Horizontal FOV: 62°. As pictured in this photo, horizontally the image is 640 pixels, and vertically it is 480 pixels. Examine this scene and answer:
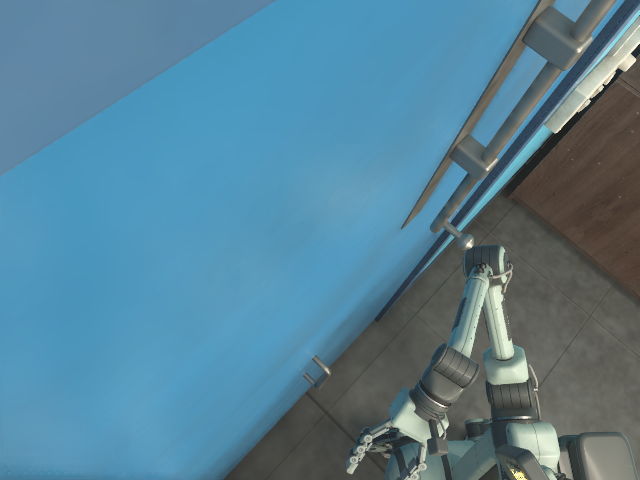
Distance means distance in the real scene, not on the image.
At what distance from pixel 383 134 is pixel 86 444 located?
204mm

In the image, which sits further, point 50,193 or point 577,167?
point 577,167

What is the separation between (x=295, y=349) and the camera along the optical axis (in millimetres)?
657

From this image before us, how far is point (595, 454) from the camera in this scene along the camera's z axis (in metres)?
1.317

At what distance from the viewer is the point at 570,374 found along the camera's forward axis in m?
2.219

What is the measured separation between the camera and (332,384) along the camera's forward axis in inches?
81.97

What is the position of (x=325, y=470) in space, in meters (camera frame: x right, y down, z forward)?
(0.020, 0.849, 1.951)

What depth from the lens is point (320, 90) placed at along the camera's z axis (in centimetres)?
16.7

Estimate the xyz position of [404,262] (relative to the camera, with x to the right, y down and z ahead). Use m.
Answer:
(0.173, 0.046, 1.086)

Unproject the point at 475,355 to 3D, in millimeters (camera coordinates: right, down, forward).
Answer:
(647, 480, 2203)

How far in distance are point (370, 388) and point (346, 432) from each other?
0.193m

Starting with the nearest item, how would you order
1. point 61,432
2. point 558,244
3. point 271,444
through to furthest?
point 61,432 < point 271,444 < point 558,244

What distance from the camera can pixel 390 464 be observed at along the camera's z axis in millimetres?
1575

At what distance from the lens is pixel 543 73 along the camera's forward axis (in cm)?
36.0

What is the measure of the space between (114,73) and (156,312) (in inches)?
5.54

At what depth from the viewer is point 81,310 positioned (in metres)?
0.148

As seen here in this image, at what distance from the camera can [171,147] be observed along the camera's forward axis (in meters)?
0.125

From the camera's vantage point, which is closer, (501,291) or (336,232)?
(336,232)

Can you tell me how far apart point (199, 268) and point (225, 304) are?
0.067 m

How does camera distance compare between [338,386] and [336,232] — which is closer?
[336,232]

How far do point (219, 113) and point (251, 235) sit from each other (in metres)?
0.090

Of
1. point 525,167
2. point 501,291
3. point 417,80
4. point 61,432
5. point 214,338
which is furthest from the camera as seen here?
point 525,167

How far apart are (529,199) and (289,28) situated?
248.4 cm
